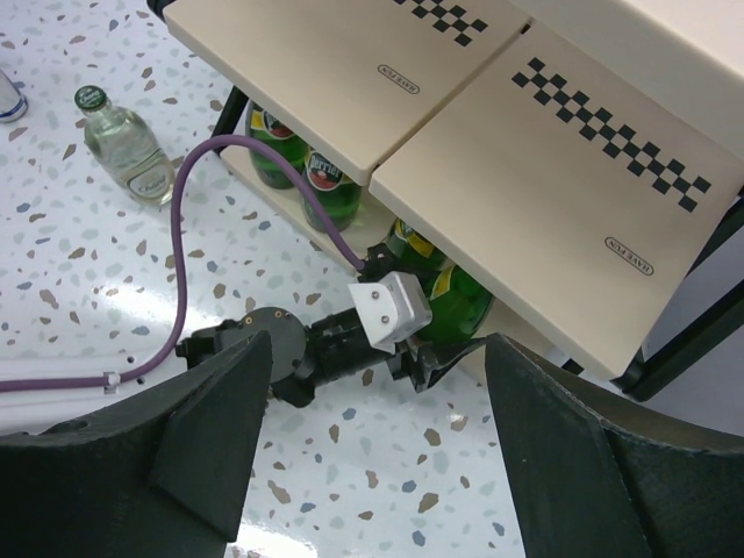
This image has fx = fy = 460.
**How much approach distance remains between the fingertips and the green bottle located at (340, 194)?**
29.0 centimeters

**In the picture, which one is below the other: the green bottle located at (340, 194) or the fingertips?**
The fingertips

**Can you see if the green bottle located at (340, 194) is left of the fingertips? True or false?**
True

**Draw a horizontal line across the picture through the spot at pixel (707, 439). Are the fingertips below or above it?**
Above

